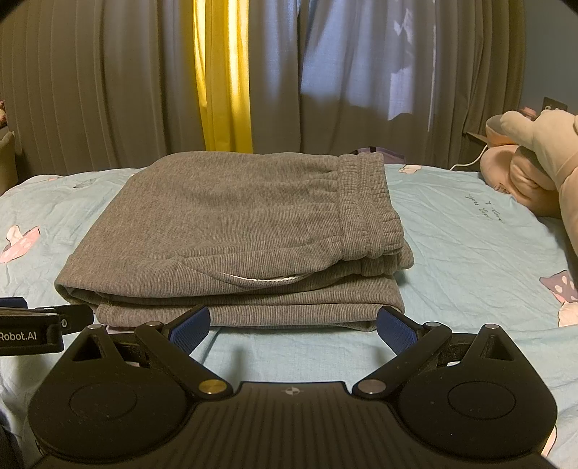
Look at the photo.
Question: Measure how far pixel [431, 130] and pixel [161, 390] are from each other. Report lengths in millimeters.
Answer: ~1313 mm

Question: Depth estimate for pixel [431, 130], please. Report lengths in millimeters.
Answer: It's roughly 1031 mm from the lens.

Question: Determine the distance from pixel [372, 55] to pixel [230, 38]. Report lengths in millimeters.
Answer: It's about 569 mm.

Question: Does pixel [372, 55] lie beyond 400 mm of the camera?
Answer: yes

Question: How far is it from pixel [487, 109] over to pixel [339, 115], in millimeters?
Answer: roughly 788 mm

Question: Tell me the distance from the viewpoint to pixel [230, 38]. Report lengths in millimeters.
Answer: Estimated at 785 mm.

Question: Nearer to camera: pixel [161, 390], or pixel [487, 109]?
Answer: Should be pixel [161, 390].

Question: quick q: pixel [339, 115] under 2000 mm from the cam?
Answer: yes

